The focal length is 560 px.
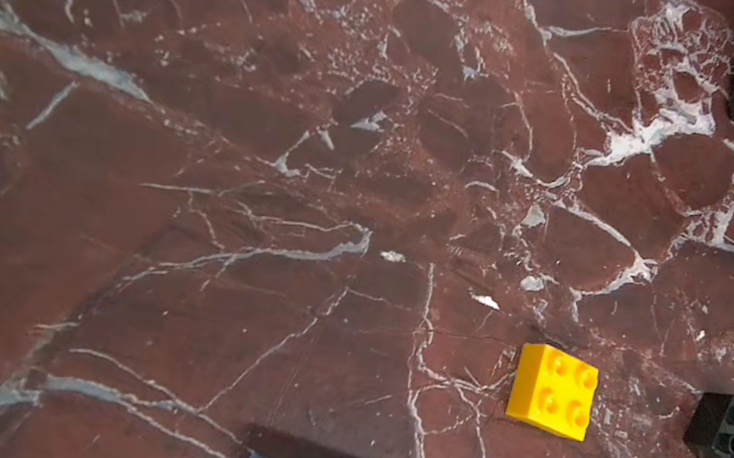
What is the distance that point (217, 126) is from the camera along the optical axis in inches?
9.12

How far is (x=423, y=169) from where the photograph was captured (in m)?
0.258

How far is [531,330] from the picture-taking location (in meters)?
0.262

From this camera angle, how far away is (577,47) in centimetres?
30.0

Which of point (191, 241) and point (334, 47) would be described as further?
point (334, 47)

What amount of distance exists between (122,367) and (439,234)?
0.133 m

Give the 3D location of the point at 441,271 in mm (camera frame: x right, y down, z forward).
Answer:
(35, 18, 252)

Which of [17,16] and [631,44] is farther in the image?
[631,44]

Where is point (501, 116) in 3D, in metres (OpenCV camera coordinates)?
(0.069, -0.053, 0.276)

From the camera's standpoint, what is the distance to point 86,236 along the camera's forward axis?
0.694 ft

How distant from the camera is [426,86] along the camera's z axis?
10.44 inches

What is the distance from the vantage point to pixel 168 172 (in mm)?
223

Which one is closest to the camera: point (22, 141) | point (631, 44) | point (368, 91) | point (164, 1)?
point (22, 141)

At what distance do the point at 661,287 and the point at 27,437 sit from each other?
29.0 cm

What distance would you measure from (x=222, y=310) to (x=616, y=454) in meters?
0.200

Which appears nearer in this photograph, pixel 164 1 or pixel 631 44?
pixel 164 1

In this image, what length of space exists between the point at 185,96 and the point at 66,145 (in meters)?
0.043

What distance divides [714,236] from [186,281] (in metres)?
0.293

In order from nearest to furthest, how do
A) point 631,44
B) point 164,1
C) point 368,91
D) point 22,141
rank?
1. point 22,141
2. point 164,1
3. point 368,91
4. point 631,44

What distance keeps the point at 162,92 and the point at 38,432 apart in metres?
0.118

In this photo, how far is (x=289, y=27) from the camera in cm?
24.8

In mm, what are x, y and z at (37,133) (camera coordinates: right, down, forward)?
(-111, -31, 212)

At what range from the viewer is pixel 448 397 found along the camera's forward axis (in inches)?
9.56
